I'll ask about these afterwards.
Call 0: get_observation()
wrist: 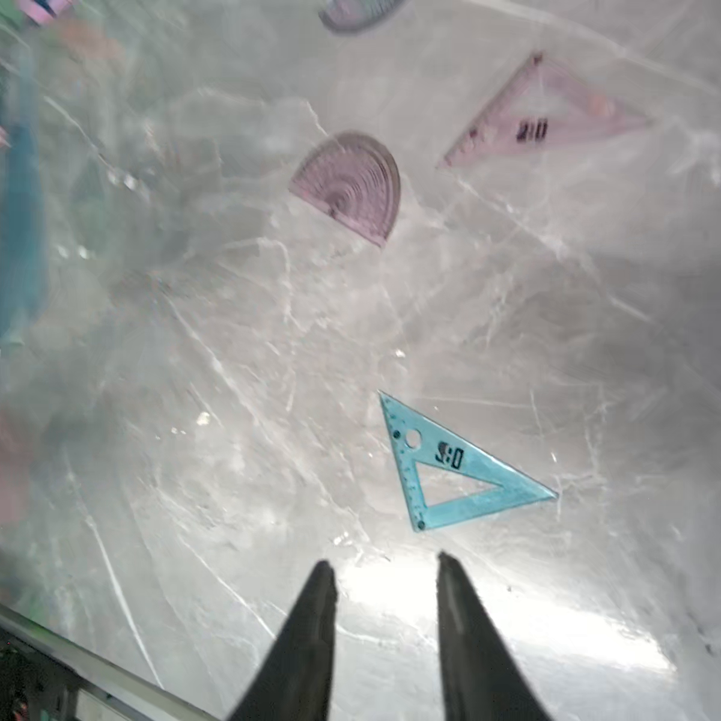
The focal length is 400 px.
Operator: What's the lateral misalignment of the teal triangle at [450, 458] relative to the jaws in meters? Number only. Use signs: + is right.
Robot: +0.041
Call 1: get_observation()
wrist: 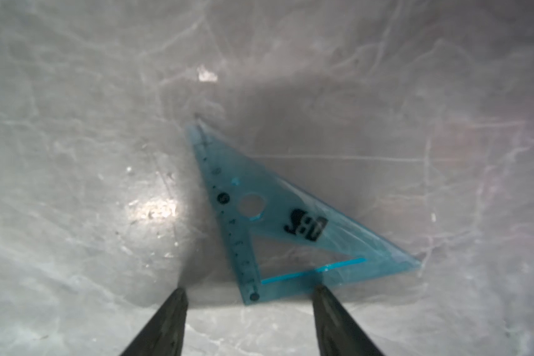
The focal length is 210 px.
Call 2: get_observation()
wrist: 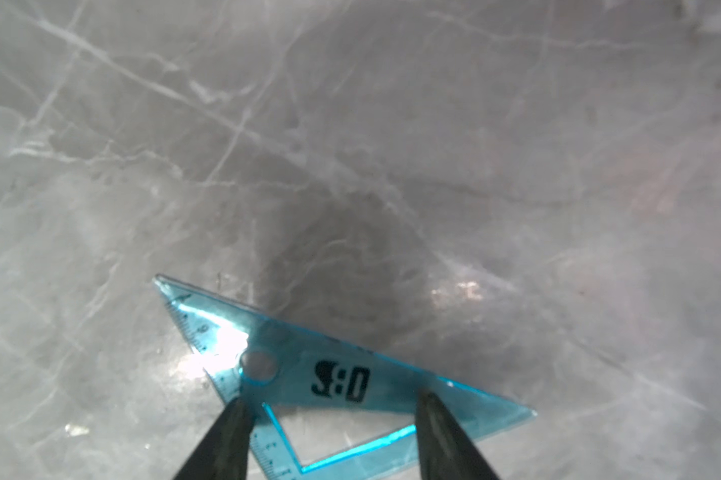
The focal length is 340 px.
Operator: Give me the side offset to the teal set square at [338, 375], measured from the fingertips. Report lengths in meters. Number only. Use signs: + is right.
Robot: +0.003
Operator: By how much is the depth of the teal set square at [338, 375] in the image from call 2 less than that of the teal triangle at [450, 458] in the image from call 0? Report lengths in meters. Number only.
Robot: 0.131
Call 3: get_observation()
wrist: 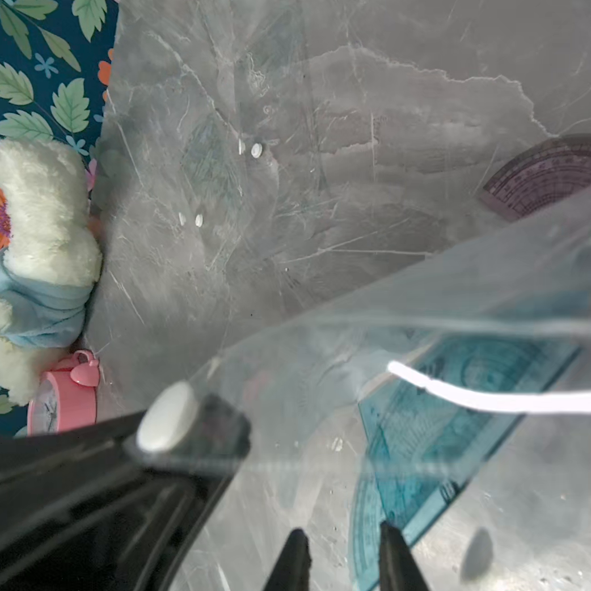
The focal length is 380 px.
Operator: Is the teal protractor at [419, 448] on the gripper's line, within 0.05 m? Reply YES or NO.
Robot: NO
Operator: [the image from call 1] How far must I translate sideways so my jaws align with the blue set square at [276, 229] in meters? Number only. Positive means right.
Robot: +0.011
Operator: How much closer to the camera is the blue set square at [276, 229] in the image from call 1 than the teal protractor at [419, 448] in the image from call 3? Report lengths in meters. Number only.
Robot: 0.154
